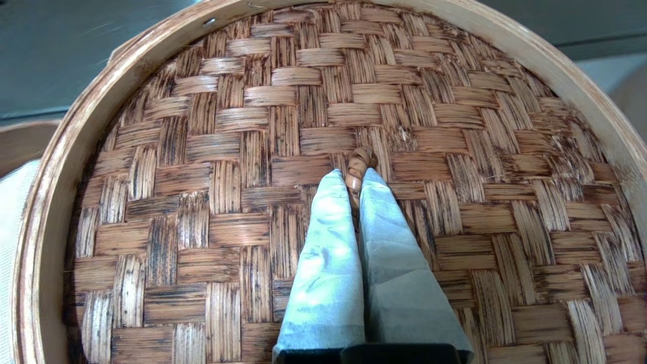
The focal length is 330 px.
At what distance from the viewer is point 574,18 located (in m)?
0.361

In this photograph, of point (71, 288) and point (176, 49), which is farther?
point (176, 49)

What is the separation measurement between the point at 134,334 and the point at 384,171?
122mm

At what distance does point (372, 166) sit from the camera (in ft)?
0.489

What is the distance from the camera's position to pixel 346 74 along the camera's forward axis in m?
0.172

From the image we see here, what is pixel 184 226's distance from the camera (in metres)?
0.140

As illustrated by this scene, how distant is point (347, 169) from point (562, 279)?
0.102 m

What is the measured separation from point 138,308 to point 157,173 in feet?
0.189

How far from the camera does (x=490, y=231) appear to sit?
0.462ft

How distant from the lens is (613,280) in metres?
0.136

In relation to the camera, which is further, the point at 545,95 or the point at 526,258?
the point at 545,95

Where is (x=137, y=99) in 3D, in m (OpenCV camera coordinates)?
(-0.095, -0.043, 0.164)

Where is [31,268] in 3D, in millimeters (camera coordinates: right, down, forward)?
(-114, 33, 125)

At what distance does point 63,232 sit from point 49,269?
0.052ft

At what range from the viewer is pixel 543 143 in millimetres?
159

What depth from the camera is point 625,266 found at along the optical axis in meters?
0.139

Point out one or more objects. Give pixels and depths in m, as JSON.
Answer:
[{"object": "bamboo steamer lid", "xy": [252, 202], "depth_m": 0.143}]
